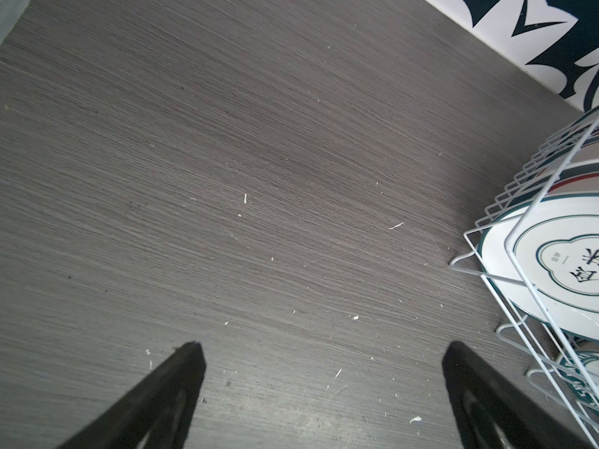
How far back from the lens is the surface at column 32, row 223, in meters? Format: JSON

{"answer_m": 0.233}

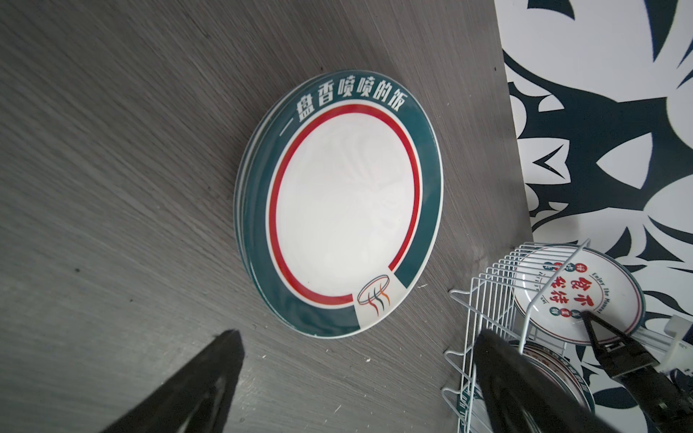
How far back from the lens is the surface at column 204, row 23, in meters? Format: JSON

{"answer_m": 0.146}

